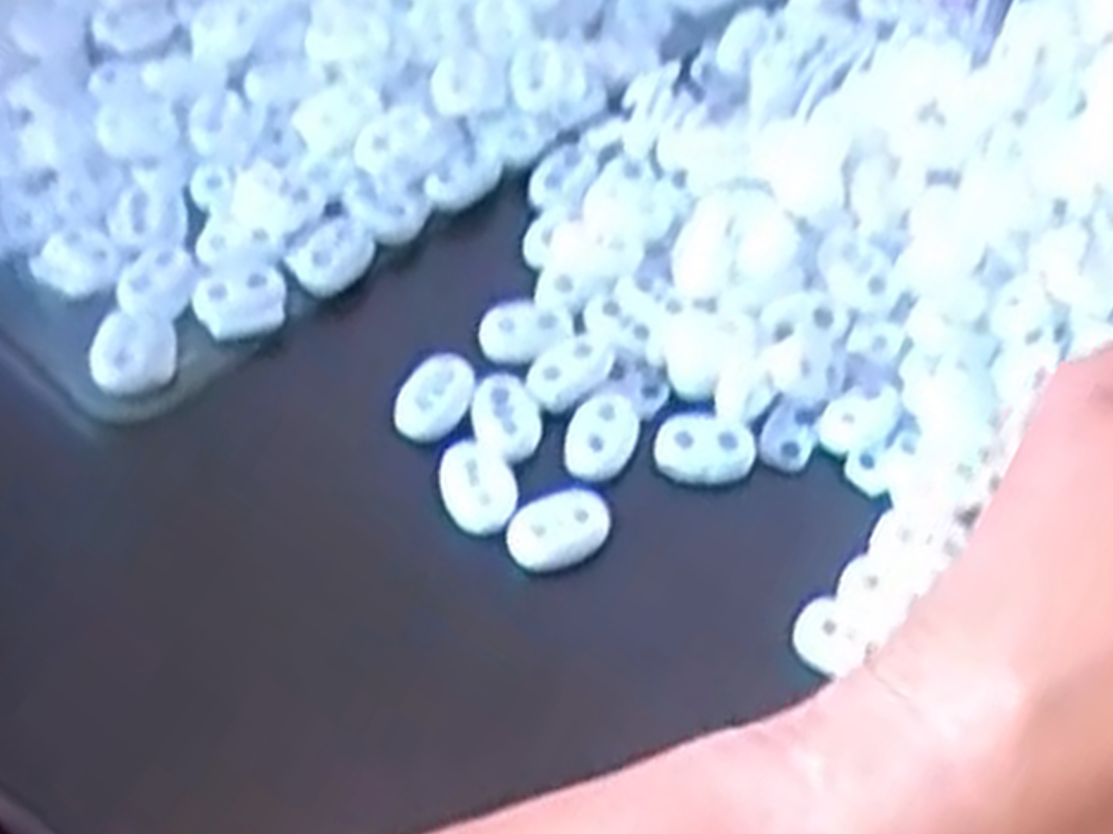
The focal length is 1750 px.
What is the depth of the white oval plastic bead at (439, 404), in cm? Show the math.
Edges: (435, 354), (435, 443)
Real size ≈ 2.1 cm
Size in the image = 443 - 354 = 89 px
Distance from the camera = focal length × real size / size in the image = 1750 × 2.1 / 89 = 41.3 cm
